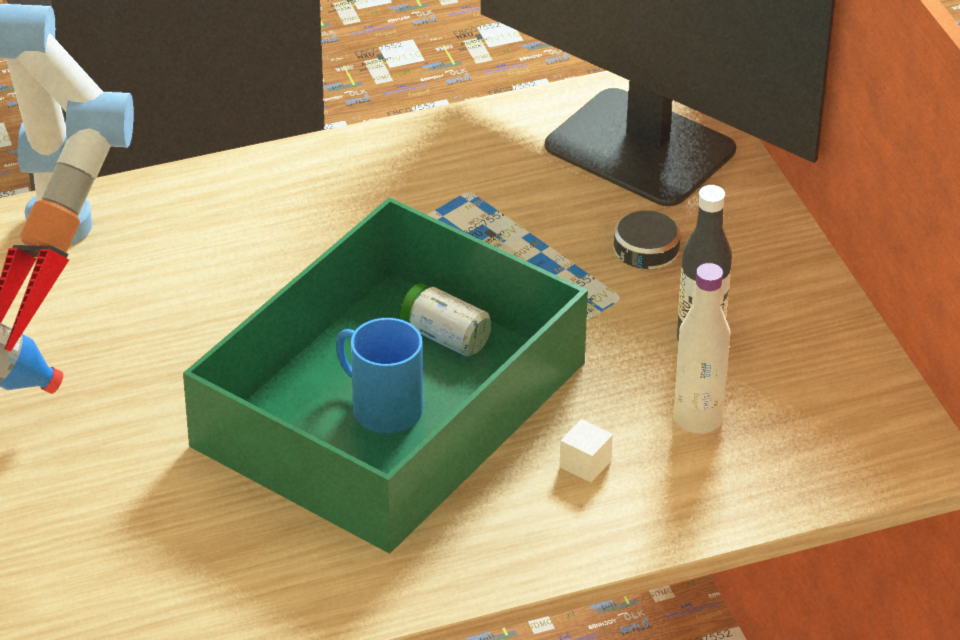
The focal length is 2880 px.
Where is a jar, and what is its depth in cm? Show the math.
Pixel: (446, 319)
Edges: (403, 299), (486, 339)
Size in pixels = sqrt((486 - 403)^2 + (339 - 299)^2) = 92 px
Actual size: about 11.4 cm
Distance from the camera = focal length * actual size / size in pixels = 2880 * 11.4 / 92 = 356.9 cm
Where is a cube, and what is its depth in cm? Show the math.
Pixel: (586, 450)
Edges: (562, 439), (609, 462)
Size in pixels = sqrt((609 - 562)^2 + (462 - 439)^2) = 52 px
Actual size: about 6.4 cm
Distance from the camera = focal length * actual size / size in pixels = 2880 * 6.4 / 52 = 354.5 cm
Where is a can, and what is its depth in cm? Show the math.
Pixel: (647, 240)
Edges: (614, 240), (679, 240)
Size in pixels = 679 - 614 = 65 px
Actual size: about 8.3 cm
Distance from the camera = focal length * actual size / size in pixels = 2880 * 8.3 / 65 = 367.8 cm
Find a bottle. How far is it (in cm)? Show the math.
Pixel: (702, 357)
Edges: (678, 346), (728, 350)
Size in pixels = sqrt((728 - 678)^2 + (350 - 346)^2) = 50 px
Actual size: about 5.9 cm
Distance from the camera = focal length * actual size / size in pixels = 2880 * 5.9 / 50 = 339.8 cm
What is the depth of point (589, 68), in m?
5.484
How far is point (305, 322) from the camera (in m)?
3.538
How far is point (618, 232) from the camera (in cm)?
368.4
